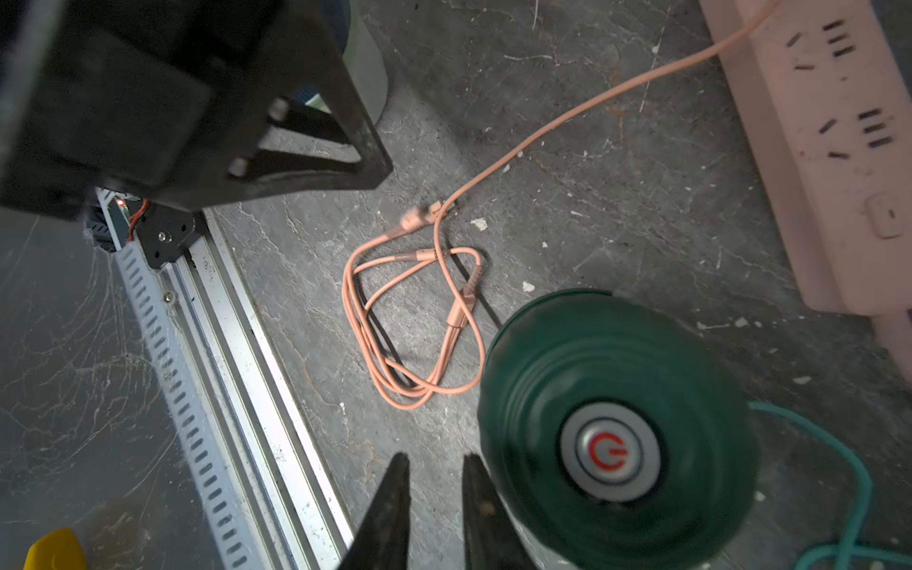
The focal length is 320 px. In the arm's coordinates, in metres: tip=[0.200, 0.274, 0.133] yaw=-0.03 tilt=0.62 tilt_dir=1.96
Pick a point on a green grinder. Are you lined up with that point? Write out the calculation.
Green grinder: at (619, 444)
Going straight down, the gripper lands at: (492, 385)
Offset right in the image ≈ 0.050 m
Offset up in the image ≈ 0.008 m, ignoring height (the point only appears below the landing spot because of the viewpoint)
Image right, in the arm's axes = (cos(yaw), sin(yaw)) = (cos(-0.03), sin(-0.03)) = (1.000, -0.030)
Image up, in the arm's axes = (-sin(yaw), cos(yaw)) = (0.030, 1.000)
Move = offset right × image right + offset up × image up = 0.050 × (1.000, -0.030) + 0.008 × (0.030, 1.000) = (0.050, 0.007) m
Goal = tip + move = (0.200, 0.274) + (0.050, 0.007) = (0.250, 0.281) m
Distance to move = √(0.050² + 0.007²) = 0.050 m
Lined up (within 0.02 m)? 0.050 ≥ 0.02, so no
